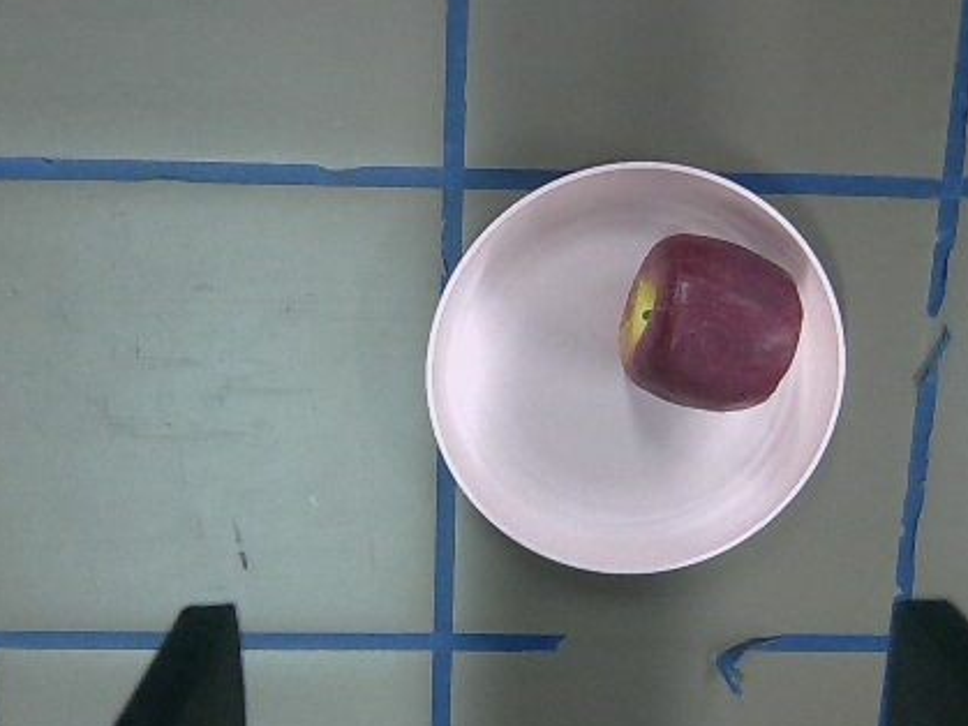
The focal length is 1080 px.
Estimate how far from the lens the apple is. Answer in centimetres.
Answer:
44.7
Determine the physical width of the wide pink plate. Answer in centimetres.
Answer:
19.7
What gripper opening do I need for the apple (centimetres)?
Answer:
7.7
